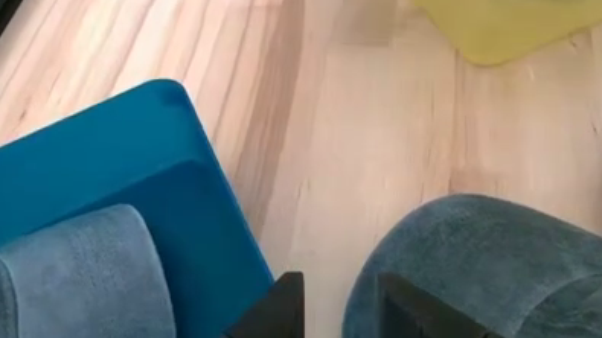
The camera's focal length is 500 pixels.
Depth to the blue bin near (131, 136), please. around 311 mm
